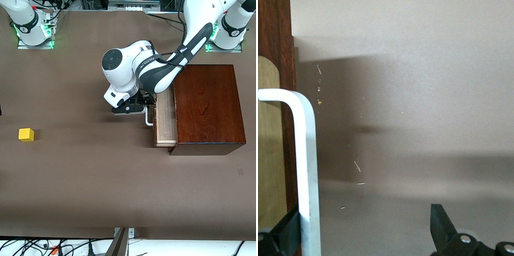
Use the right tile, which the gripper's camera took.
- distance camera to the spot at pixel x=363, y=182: 28 centimeters
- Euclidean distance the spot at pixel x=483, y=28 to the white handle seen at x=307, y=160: 23 centimeters
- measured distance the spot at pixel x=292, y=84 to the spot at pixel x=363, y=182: 16 centimeters
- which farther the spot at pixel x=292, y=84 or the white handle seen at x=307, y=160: the spot at pixel x=292, y=84
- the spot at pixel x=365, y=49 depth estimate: 26 centimeters
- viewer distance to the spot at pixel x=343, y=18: 27 centimeters
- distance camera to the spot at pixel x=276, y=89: 14 centimeters
